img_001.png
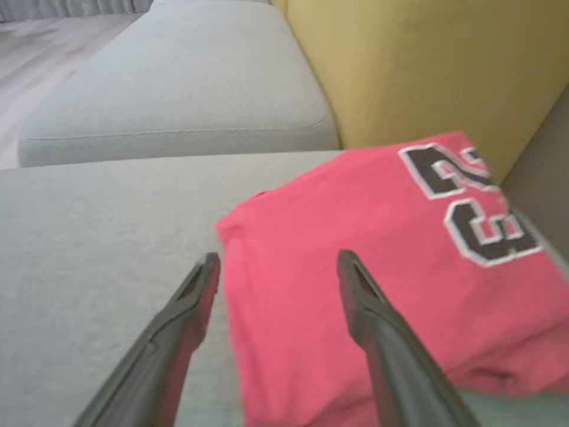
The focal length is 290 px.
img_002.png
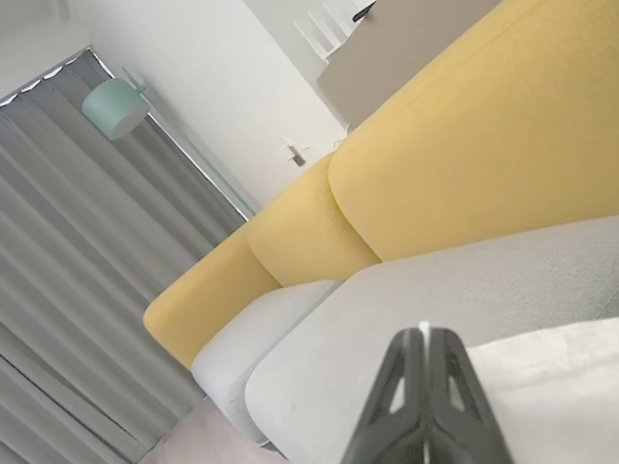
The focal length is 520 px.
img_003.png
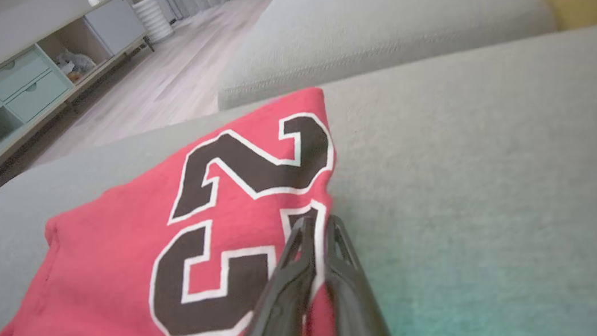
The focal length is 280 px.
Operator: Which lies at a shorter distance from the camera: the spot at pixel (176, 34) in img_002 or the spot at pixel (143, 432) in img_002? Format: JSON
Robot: {"result": "spot at pixel (176, 34) in img_002"}
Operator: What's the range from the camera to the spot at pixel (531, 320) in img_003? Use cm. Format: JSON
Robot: {"result_cm": 9.1}
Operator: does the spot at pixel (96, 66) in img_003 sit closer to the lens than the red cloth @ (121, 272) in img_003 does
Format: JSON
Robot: {"result": false}
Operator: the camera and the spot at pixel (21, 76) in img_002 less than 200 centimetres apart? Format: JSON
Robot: {"result": false}
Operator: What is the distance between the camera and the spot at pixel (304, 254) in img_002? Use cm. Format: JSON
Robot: {"result_cm": 207.1}
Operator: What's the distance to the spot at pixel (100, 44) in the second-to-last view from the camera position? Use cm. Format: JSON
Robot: {"result_cm": 335.4}
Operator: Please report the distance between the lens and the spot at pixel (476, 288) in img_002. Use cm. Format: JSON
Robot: {"result_cm": 77.0}
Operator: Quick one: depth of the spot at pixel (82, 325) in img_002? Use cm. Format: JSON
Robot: {"result_cm": 326.7}
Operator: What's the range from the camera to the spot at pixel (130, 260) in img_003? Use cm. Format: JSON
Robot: {"result_cm": 13.4}
